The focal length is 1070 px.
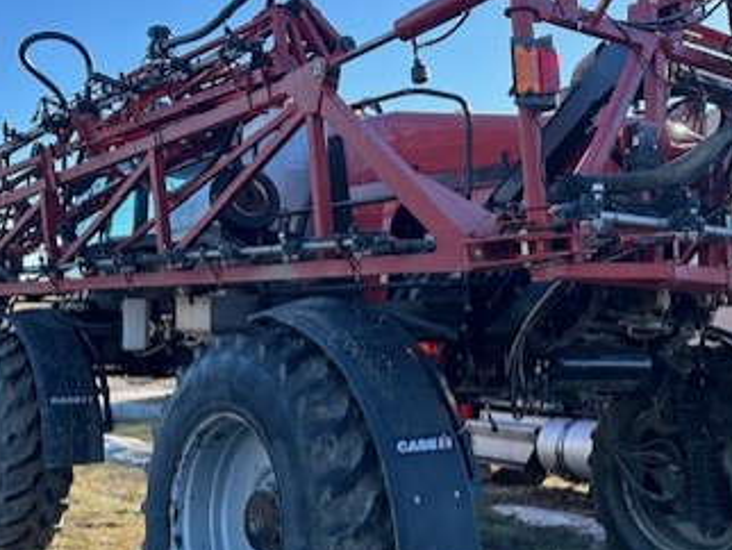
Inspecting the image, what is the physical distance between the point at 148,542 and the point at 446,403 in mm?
1451

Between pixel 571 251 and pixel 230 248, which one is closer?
pixel 571 251

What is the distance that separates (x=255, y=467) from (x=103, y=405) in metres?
2.27

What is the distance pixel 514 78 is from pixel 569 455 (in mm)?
5937

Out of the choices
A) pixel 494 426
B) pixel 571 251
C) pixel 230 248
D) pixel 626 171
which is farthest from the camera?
pixel 494 426

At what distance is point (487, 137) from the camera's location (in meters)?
5.26

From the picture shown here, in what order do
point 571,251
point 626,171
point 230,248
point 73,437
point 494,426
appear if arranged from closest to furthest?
1. point 571,251
2. point 626,171
3. point 230,248
4. point 73,437
5. point 494,426

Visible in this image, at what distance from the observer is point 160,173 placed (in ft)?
17.9

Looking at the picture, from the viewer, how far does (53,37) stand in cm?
646

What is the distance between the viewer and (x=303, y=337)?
13.0 feet

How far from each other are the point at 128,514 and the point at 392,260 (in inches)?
186

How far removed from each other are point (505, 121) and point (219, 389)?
206 cm

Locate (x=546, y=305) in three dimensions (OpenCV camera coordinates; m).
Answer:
(0.76, 0.13, 4.46)

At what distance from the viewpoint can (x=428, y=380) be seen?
3.76 m

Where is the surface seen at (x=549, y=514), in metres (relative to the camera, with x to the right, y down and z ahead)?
(1.40, 1.83, 8.13)

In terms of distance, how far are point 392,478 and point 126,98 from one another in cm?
340

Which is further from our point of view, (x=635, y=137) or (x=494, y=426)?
(x=494, y=426)

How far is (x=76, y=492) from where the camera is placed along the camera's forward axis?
29.1ft

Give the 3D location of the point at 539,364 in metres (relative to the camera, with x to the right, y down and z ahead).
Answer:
(0.76, 0.39, 4.67)

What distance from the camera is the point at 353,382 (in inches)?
143

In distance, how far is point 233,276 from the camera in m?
4.72

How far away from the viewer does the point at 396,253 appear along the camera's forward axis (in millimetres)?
3951

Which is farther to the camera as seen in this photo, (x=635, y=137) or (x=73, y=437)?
(x=73, y=437)
